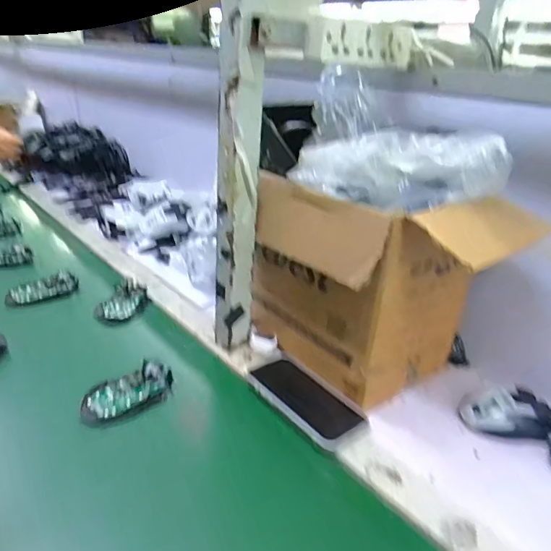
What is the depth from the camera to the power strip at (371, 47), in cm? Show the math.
Edges: (321, 40), (411, 48)
True size across the line of sight ≈ 11.2 cm
Apparent size = sqrt((411 - 321)^2 + (48 - 40)^2) = 90 px
Focal length ≈ 450 px
Distance = focal length * true size / apparent size = 450 * 11.2 / 90 = 56.0 cm
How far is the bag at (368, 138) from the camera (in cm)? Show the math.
Edges: (313, 110), (508, 180)
True size across the line of sight ≈ 22.9 cm
Apparent size = sqrt((508 - 313)^2 + (180 - 110)^2) = 207 px
Distance = focal length * true size / apparent size = 450 * 22.9 / 207 = 49.8 cm
